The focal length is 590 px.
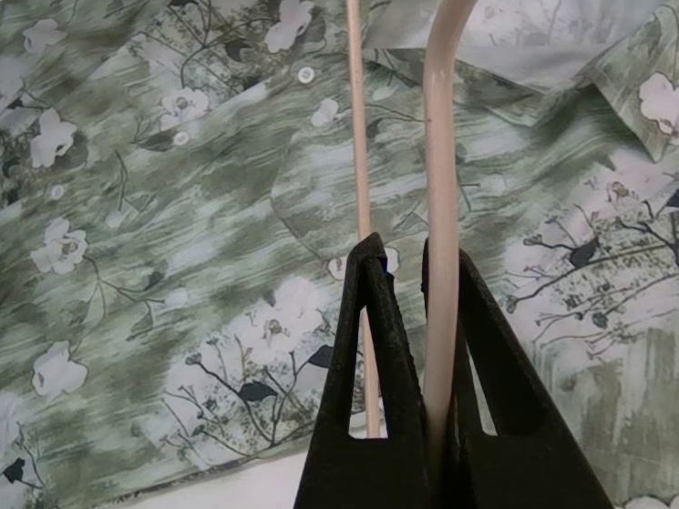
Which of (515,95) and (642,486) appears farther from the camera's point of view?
(515,95)

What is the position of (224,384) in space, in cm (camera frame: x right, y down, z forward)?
(-6.7, 7.7, 34.6)

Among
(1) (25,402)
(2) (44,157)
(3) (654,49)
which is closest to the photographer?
(3) (654,49)

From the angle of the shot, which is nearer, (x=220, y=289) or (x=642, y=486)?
(x=642, y=486)

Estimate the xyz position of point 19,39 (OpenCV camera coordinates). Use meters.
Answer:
(-0.278, -0.187, 0.534)

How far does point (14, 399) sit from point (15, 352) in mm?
33

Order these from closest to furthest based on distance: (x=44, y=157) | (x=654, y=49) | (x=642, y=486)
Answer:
(x=642, y=486), (x=654, y=49), (x=44, y=157)

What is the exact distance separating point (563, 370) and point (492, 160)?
0.435 feet

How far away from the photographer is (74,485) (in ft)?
1.13

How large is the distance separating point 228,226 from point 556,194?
0.671ft

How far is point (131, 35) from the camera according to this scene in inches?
19.58

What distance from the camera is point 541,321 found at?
30.0cm

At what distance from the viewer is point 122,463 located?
0.34m

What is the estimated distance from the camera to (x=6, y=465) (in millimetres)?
374

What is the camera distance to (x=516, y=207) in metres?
0.33

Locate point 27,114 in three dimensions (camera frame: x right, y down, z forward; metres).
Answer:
(-0.256, -0.115, 0.502)

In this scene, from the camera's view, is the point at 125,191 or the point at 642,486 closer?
the point at 642,486

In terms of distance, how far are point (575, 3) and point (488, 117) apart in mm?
99

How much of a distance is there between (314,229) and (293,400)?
0.10 metres

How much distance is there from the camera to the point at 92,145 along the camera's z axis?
46.1 cm

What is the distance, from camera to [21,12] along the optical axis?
54.5 cm

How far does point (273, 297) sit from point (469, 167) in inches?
5.55

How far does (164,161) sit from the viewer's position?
16.99 inches
